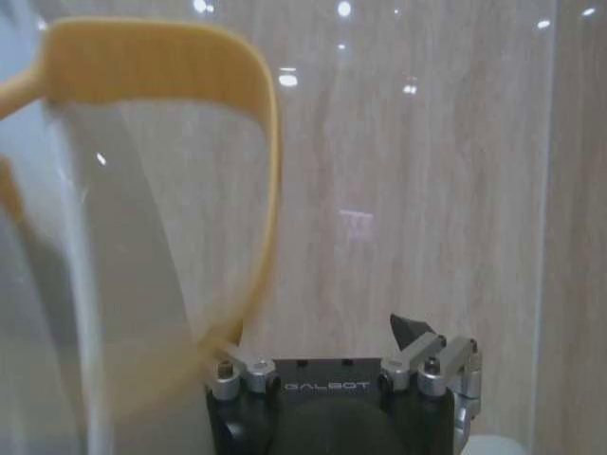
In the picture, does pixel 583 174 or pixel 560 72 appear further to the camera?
pixel 560 72

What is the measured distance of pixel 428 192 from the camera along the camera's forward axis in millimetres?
528

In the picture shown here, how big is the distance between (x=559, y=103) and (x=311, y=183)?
1.384ft

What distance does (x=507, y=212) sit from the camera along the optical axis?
1.724 ft

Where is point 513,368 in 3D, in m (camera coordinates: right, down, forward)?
(0.366, 0.177, 0.533)

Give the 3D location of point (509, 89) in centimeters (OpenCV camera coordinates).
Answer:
(35.1, -18.6, 52.1)

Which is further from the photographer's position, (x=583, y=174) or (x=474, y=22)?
(x=474, y=22)

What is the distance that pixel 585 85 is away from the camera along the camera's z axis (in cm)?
45.7

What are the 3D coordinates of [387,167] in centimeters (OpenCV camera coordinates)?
(14.1, -8.6, 52.8)

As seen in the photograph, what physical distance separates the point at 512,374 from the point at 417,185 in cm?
30.2

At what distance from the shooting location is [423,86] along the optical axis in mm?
523

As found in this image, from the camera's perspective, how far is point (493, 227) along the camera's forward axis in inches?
20.77

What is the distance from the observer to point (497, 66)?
1.707 feet

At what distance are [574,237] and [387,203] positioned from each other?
28.1cm

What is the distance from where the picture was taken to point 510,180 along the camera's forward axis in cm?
52.3

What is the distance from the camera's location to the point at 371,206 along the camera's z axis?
53.0 centimetres

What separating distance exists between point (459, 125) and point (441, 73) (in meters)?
0.074

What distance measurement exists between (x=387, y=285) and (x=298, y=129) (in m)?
0.255

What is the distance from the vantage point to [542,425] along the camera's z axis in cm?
51.4

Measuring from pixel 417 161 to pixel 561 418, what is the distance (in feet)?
1.247
